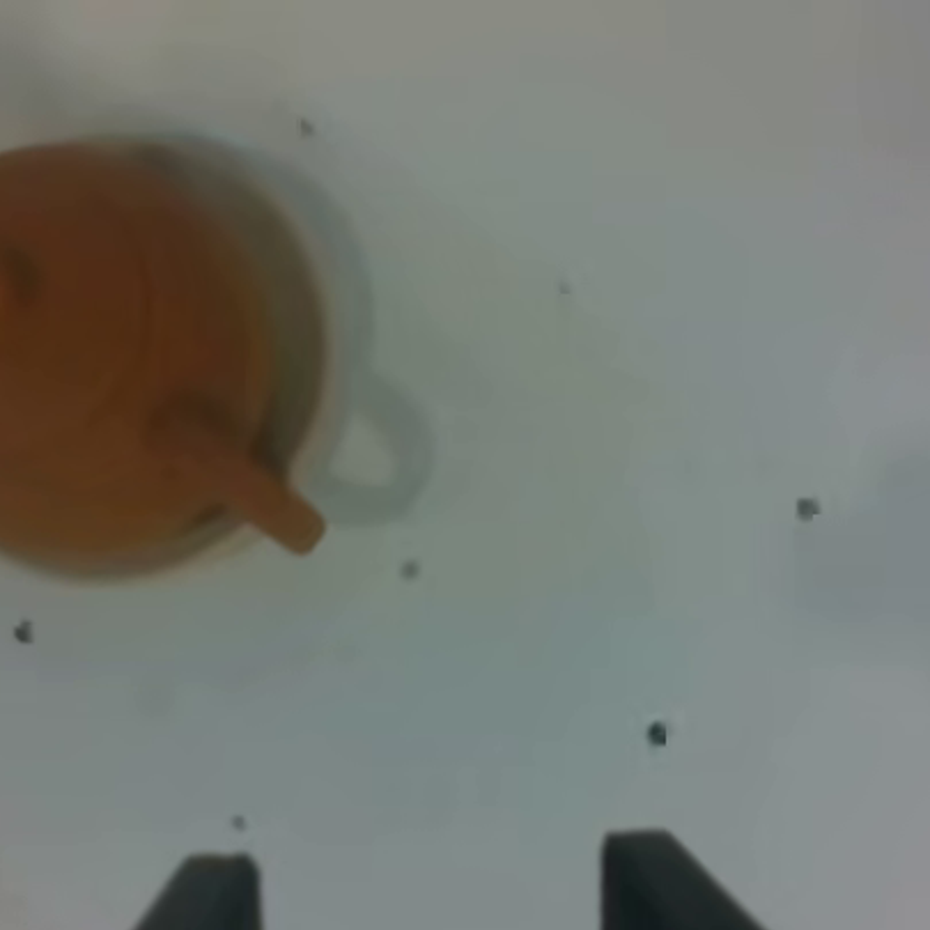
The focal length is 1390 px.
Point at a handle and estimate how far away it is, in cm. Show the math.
Position in the image: (184, 435)
Opposite edges: (166, 416), (313, 545)
Size in pixels = √((313 − 166)² + (545 − 416)²) = 196 px
Real size ≈ 3.9 cm
Depth = focal length × real size ÷ size in pixels = 1390 × 3.9 ÷ 196 = 27.7 cm
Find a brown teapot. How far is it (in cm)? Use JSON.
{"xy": [67, 345], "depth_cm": 27.5}
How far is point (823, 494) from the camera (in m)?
0.310
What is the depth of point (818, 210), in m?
0.317
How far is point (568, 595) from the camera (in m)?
0.318
